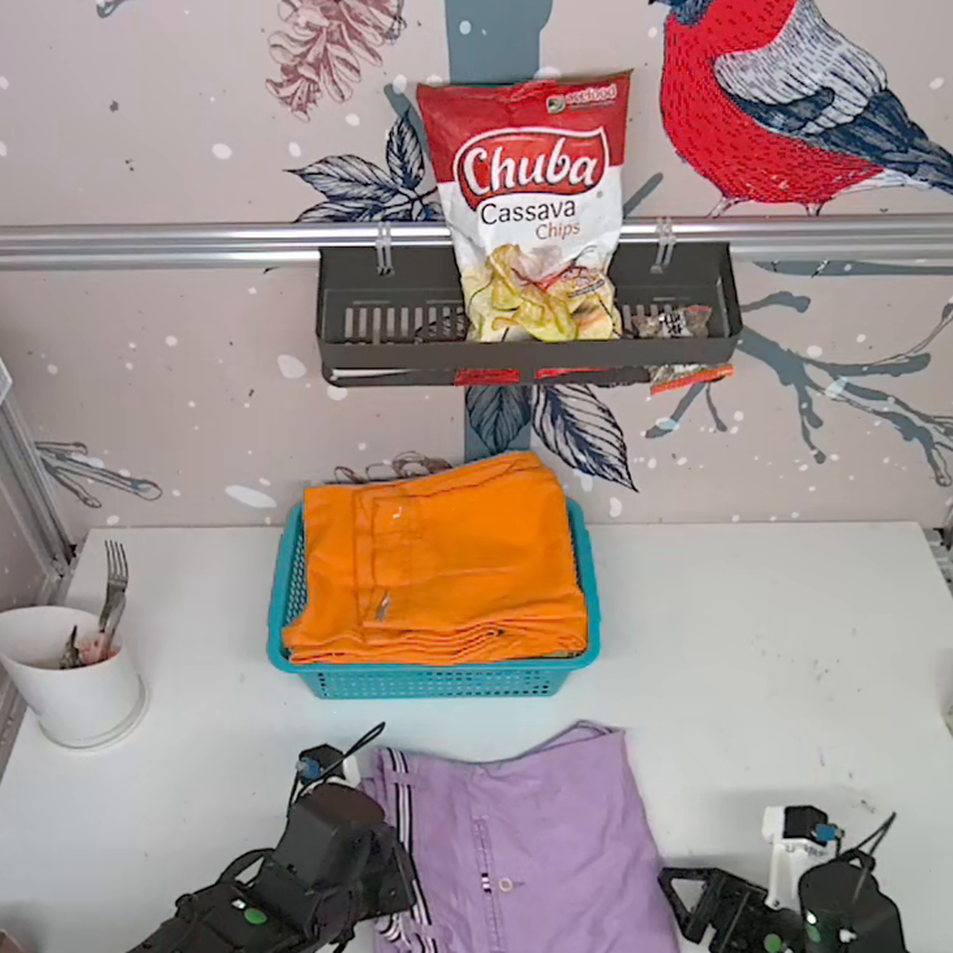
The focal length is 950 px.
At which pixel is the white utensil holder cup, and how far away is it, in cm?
(77, 674), 96.0 cm
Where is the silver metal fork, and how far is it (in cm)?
(112, 604), 103.2 cm
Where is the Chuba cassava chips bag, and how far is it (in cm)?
(528, 166), 81.4 cm
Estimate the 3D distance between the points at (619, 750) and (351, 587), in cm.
34.4
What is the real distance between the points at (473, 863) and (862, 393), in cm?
73.3
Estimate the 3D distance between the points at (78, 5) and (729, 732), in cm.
92.7
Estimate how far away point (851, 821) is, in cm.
97.9
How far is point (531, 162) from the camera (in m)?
0.81
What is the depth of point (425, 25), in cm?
84.0
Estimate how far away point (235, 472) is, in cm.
121.0
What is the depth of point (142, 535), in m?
1.25
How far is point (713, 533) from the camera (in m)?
1.24
